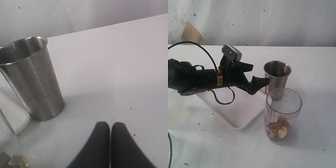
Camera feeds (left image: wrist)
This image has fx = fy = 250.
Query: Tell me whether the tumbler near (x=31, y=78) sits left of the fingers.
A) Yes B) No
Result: A)
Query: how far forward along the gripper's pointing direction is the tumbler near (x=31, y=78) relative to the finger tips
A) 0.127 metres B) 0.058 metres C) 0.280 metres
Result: C)
